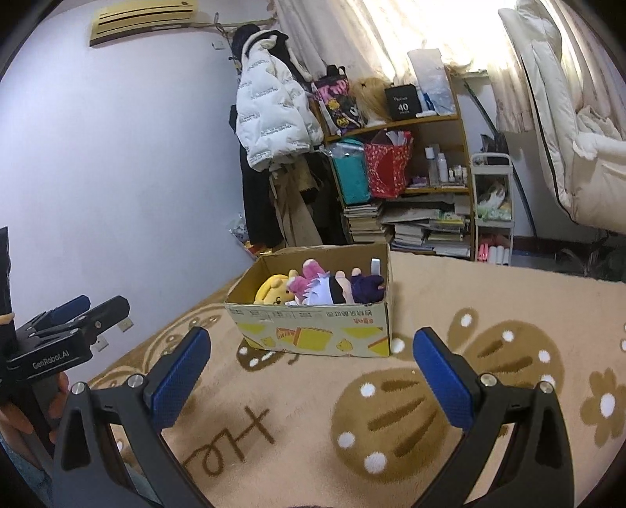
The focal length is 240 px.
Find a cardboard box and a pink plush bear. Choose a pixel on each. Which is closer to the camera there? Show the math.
Cardboard box: pixel (346, 328), depth ≈ 30.7 cm
Pink plush bear: pixel (296, 284), depth ≈ 36.2 cm
Depths: 30.7 < 36.2
Answer: cardboard box
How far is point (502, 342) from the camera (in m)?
0.253
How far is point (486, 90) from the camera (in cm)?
72.5
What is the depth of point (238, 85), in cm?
130.8
